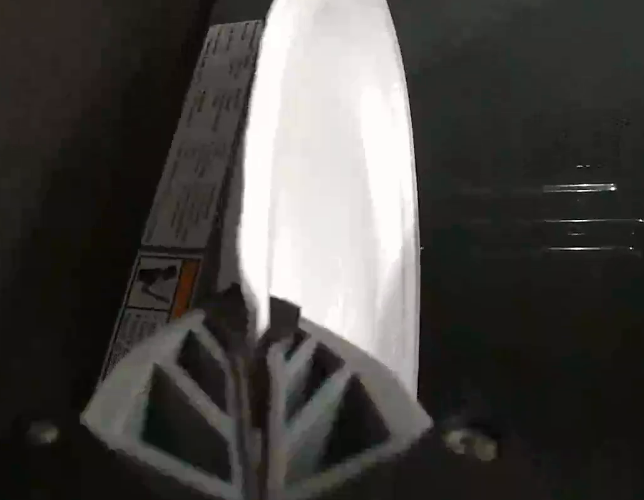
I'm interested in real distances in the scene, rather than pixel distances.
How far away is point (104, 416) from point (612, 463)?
1.539ft

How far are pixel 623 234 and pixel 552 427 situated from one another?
0.16 metres

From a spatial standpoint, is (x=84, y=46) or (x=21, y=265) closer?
(x=21, y=265)

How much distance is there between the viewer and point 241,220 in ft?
0.39

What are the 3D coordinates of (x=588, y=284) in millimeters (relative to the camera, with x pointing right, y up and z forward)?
(218, -31, 511)

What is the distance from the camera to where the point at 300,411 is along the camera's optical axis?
0.308 ft

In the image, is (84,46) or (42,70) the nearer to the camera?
(42,70)

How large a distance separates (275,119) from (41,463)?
0.262ft

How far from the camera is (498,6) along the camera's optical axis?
1.046ft

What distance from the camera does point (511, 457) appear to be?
7.8 cm

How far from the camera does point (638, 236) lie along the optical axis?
0.50m

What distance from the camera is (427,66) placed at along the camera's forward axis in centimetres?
37.2

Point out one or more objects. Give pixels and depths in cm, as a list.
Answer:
- microwave [585, 229]: 50.4 cm
- printed caution label [198, 178]: 23.5 cm
- plate [327, 146]: 18.5 cm

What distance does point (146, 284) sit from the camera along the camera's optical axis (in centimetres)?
21.9

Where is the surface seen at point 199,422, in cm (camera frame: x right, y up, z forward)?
(-1.7, -2.4, 8.7)

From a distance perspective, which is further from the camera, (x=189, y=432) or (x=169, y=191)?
(x=169, y=191)

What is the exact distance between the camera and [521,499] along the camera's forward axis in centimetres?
7.3

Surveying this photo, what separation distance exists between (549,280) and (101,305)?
1.312ft
